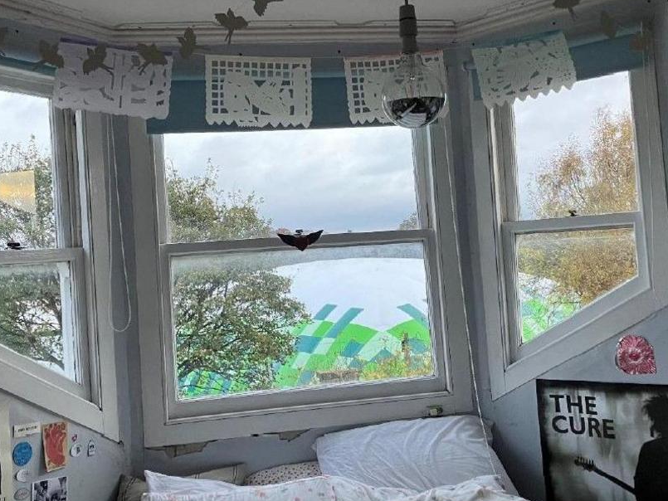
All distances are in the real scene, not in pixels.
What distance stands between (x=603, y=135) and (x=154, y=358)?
1876 millimetres

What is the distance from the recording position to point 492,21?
290 cm

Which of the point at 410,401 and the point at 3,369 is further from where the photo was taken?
the point at 410,401

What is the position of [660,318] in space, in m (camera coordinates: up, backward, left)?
(-0.23, -2.56, -1.12)

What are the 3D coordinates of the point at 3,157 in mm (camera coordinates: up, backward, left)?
(321, -2481, 1136)

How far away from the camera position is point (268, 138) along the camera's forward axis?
116 inches

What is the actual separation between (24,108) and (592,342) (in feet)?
7.23

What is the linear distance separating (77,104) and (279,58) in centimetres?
72

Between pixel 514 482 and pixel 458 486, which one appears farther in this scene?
pixel 514 482

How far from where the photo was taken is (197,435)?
276 centimetres

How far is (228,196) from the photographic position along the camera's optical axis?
9.54 ft

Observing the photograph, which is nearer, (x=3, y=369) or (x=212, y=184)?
(x=3, y=369)

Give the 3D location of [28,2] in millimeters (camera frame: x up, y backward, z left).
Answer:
(824, -2408, 1013)

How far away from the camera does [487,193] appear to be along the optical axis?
293 centimetres

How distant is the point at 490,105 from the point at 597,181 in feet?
1.66

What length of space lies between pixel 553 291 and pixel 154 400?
5.24 ft

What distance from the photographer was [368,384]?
118 inches

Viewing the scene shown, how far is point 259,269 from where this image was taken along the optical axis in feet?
9.64

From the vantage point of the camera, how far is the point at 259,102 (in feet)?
8.57

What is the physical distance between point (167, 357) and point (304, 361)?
0.55m

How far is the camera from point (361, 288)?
3.02 meters
